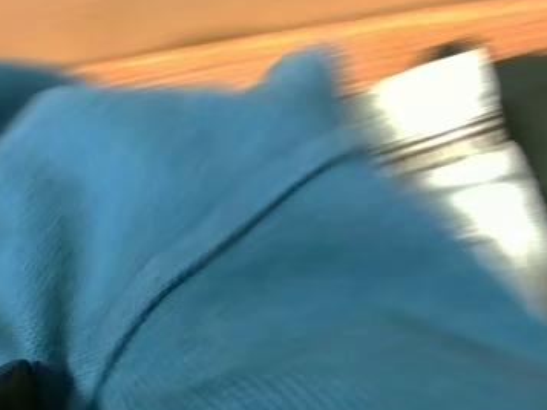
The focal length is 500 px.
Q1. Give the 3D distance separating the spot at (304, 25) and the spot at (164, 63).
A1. I get 9.5 centimetres.

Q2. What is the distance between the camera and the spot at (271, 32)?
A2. I'd estimate 30.3 centimetres.

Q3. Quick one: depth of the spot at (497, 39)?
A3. Around 26.1 centimetres.

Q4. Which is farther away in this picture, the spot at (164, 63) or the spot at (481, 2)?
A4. The spot at (164, 63) is the more distant one.

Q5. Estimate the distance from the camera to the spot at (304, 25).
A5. I'd estimate 29.4 centimetres.

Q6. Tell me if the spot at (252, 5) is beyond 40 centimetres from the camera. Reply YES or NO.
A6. NO

